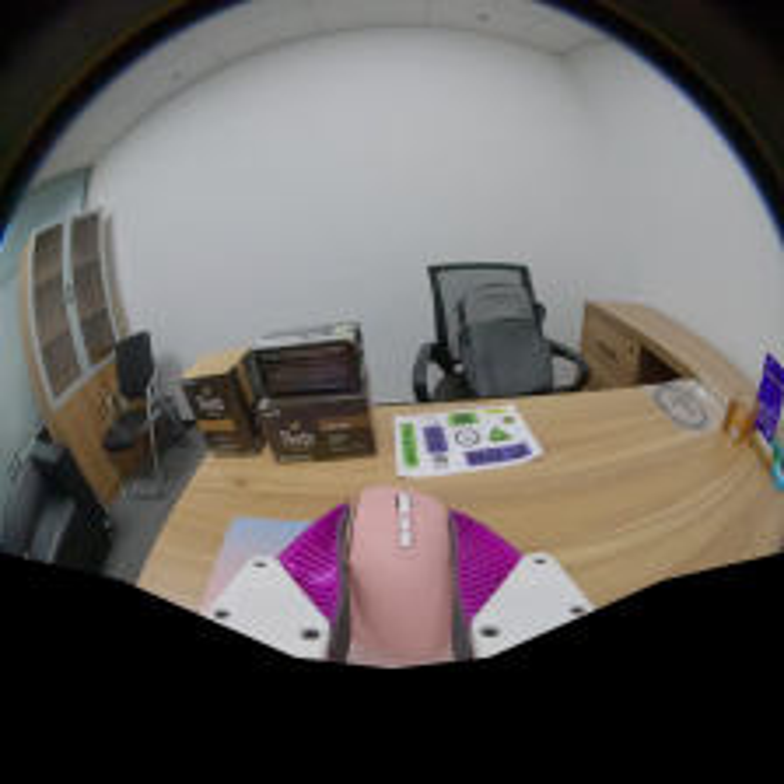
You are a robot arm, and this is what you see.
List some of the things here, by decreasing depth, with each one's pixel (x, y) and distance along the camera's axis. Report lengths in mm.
1. black office chair: [495, 309]; 1015 mm
2. gray backpack: [502, 344]; 996 mm
3. white sticker sheet: [467, 439]; 431 mm
4. brown cardboard box: [299, 428]; 388 mm
5. brown cardboard box: [222, 390]; 379 mm
6. blue pink mouse pad: [246, 537]; 301 mm

